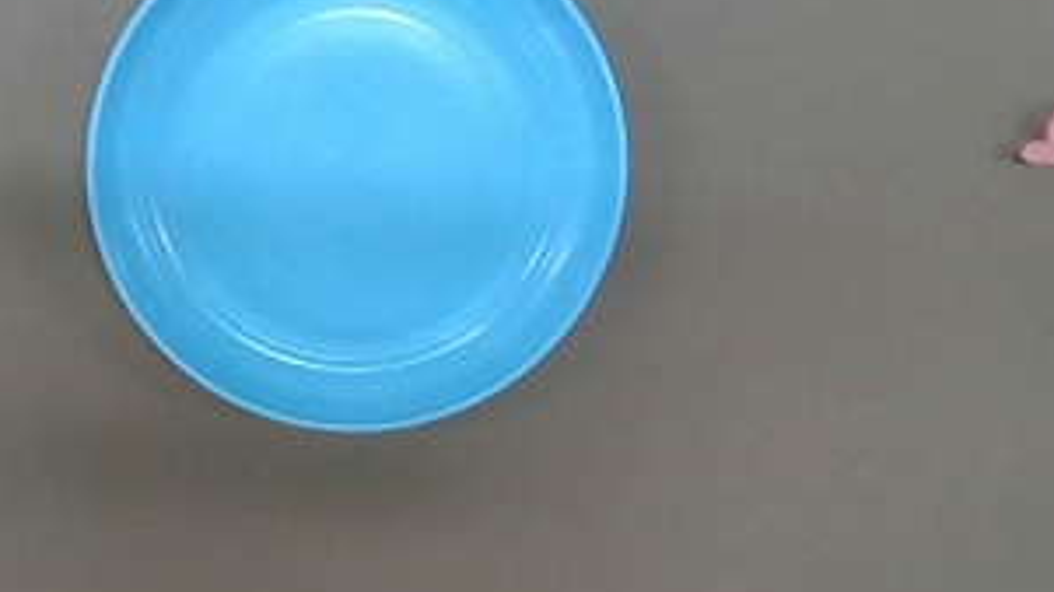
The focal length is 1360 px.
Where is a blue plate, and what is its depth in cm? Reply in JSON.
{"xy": [362, 166], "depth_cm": 51.6}
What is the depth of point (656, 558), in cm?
57.1
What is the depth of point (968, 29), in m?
0.514
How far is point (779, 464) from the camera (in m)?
0.561
